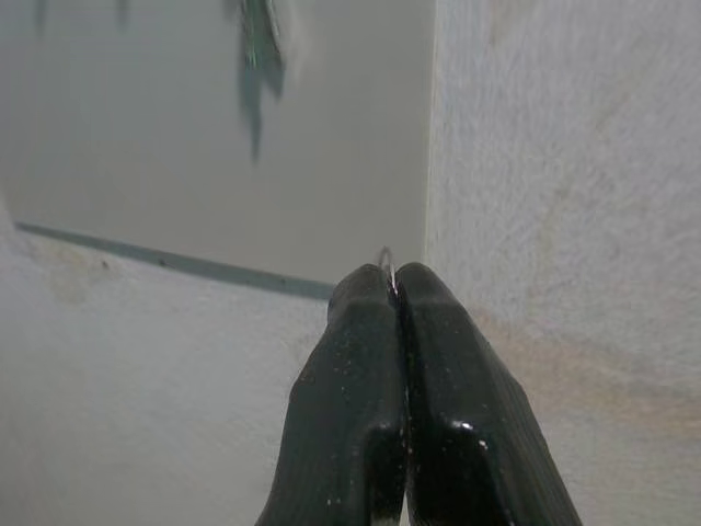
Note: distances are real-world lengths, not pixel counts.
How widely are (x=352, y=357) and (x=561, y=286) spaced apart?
0.113 meters

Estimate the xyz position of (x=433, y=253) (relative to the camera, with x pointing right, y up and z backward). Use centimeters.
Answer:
(3.1, 0.3, -16.7)

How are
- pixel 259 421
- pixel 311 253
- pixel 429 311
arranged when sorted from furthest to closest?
pixel 259 421 → pixel 311 253 → pixel 429 311

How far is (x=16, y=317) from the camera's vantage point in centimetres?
36.0

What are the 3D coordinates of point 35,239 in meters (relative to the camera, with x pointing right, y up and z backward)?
(-0.214, 0.015, -0.303)

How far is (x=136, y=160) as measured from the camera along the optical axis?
0.736 feet

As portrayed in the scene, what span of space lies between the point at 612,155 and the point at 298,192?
0.112m

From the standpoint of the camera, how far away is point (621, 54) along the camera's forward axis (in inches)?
4.80

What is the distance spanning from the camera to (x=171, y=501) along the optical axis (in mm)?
344

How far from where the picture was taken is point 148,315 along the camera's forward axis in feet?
0.888

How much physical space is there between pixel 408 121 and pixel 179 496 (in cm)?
32.6

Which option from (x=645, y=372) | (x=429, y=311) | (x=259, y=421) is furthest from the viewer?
(x=259, y=421)

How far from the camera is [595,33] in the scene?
0.123 metres

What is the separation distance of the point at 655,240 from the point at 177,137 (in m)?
0.192

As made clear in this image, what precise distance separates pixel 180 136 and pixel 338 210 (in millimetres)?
86

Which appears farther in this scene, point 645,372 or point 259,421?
point 259,421

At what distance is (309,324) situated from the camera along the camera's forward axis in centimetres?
20.9

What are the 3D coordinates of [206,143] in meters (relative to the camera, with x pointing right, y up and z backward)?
(-0.063, 0.052, -0.197)

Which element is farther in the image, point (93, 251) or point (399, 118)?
point (93, 251)

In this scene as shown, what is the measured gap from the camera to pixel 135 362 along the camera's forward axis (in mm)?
298

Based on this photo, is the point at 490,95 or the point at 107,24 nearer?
the point at 490,95

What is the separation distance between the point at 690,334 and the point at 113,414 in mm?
363

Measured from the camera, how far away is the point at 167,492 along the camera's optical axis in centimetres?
34.2
